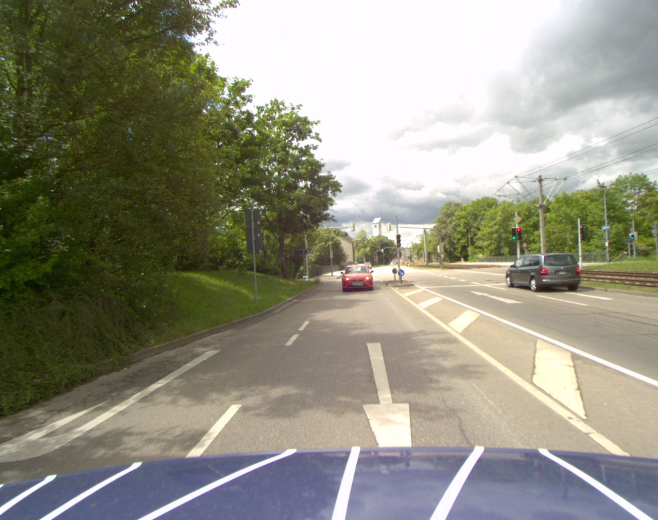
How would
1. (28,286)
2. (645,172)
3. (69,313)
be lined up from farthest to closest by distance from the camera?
(645,172) → (69,313) → (28,286)

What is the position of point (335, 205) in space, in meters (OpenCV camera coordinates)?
(0.71, -4.36, 29.58)

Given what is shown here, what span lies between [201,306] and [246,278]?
315 inches

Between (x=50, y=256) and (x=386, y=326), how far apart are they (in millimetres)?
6893

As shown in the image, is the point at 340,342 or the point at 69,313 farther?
the point at 340,342

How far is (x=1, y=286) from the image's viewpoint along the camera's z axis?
5.25m

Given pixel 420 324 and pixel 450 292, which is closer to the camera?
pixel 420 324

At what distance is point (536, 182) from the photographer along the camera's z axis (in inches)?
1072

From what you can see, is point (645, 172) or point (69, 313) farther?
point (645, 172)

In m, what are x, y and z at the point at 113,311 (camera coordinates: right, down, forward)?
(-4.04, 0.98, 7.26)

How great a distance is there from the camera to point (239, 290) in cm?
1690

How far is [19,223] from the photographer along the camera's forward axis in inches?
216

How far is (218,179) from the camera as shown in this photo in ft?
27.3

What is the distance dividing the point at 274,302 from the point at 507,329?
9344 mm

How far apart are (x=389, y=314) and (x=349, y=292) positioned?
339 inches

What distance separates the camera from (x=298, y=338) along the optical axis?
836cm

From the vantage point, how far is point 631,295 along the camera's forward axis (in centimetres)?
1200

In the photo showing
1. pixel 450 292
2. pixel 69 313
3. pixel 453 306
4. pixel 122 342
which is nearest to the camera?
pixel 69 313

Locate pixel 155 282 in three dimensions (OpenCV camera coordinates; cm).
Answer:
(-362, 48, 803)

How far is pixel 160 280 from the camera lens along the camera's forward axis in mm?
8172

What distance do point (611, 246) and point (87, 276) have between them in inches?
1958

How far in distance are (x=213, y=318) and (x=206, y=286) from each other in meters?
4.98

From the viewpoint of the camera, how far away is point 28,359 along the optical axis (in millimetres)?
5190
